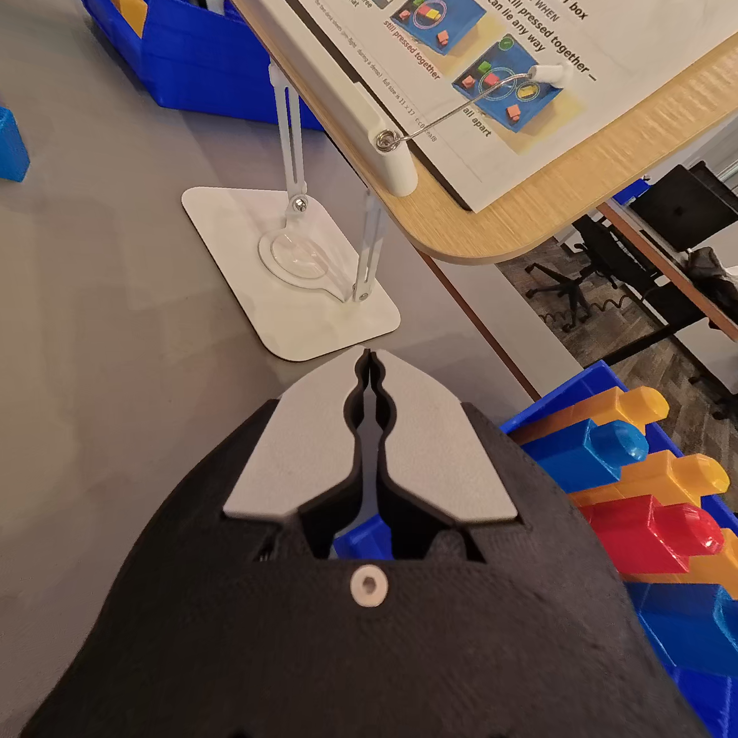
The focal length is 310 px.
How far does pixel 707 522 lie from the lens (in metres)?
0.174

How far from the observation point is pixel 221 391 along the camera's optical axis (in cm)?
23.2

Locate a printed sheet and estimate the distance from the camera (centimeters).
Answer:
(459, 48), 16.8 centimeters

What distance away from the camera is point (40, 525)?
158 millimetres

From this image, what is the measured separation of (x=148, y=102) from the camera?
1.198ft

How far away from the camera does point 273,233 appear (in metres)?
0.334

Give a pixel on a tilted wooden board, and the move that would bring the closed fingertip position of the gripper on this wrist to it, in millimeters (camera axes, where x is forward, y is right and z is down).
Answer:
[579,180], offset (1, 99, -81)

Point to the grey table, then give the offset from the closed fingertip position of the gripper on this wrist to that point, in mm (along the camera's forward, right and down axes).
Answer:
(100,359), offset (62, -180, 1)

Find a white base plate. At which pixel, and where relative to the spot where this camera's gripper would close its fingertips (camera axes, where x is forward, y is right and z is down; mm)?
(239, 239), offset (169, -131, -124)

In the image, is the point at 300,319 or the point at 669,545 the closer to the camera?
the point at 669,545

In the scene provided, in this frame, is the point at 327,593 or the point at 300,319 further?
the point at 300,319

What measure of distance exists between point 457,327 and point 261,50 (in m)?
0.414

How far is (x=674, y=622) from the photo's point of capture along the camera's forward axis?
0.602 ft

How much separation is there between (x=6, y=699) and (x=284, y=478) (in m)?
0.181

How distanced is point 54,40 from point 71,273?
349 millimetres

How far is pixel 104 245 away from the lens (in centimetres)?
25.1

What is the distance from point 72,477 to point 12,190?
23.8 centimetres

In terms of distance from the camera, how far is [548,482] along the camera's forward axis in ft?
0.236

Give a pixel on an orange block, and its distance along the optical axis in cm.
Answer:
(623, 407), 24.2 cm

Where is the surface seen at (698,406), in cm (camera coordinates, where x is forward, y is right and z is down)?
(284.2, 302.9, 34.0)

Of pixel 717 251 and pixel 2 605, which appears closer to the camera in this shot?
pixel 2 605

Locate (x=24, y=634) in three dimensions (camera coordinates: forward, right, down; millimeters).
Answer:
(139, -154, 119)
